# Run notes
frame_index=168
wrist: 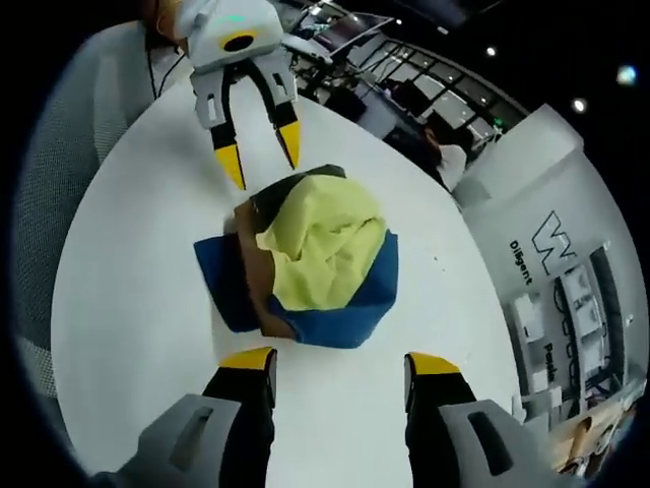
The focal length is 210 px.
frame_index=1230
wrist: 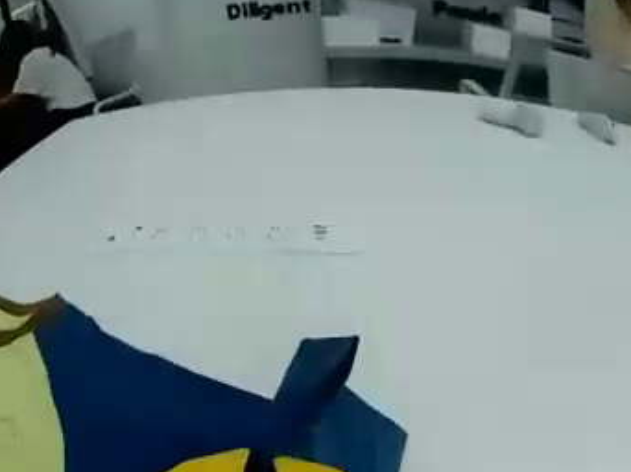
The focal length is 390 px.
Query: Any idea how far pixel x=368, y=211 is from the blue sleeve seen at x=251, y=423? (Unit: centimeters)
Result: 26.2 cm
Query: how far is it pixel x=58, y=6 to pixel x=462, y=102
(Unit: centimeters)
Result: 234.5 cm
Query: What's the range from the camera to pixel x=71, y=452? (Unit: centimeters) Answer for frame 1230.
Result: 18.6 cm
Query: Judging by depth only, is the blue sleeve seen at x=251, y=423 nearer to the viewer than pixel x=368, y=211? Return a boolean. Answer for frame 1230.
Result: True
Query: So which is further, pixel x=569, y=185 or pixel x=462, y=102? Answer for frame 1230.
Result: Pixel x=462, y=102
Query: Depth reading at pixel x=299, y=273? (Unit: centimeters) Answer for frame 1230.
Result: 33.7 cm
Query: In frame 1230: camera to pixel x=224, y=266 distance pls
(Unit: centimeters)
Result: 34.8 cm
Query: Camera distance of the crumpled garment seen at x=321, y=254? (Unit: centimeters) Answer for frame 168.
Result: 18.0 cm
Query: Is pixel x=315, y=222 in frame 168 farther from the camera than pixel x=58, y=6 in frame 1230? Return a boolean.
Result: False
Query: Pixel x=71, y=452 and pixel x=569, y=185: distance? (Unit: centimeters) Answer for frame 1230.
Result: 63.7 cm
